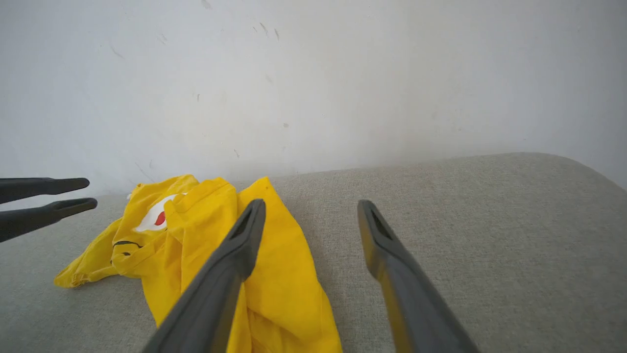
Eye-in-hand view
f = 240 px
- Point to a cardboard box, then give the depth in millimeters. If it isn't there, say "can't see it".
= can't see it
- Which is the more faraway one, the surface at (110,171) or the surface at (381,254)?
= surface at (110,171)
